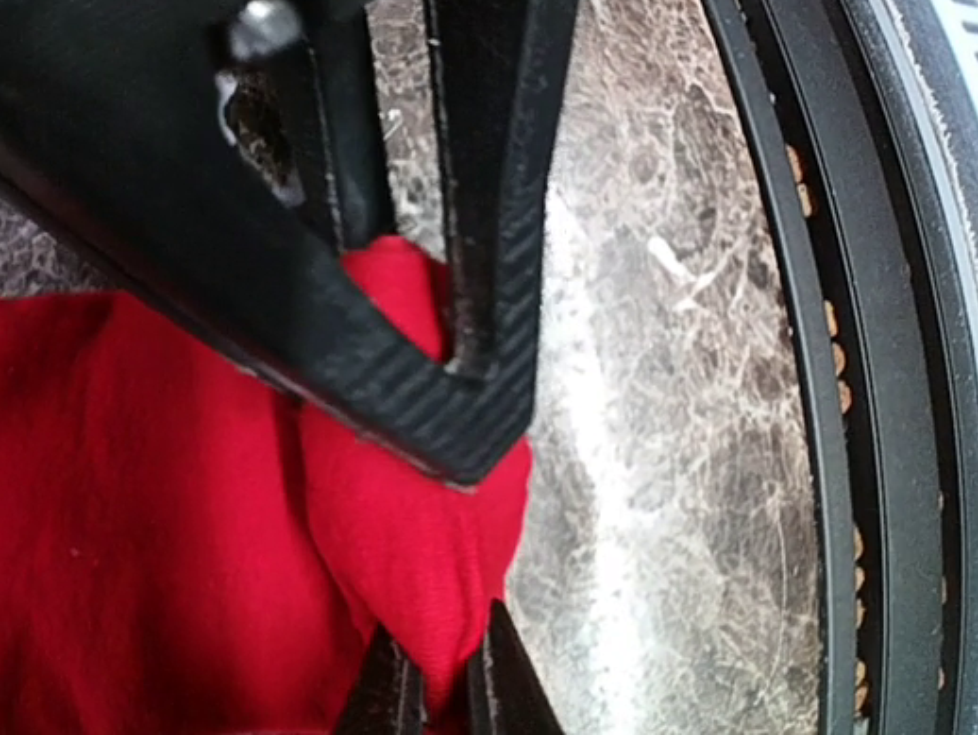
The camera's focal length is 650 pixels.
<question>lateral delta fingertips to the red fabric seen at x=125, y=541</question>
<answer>5.5cm to the left</answer>
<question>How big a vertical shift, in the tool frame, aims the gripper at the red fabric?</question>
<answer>0.4cm up</answer>
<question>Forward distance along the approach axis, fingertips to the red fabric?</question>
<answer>~1.0cm</answer>
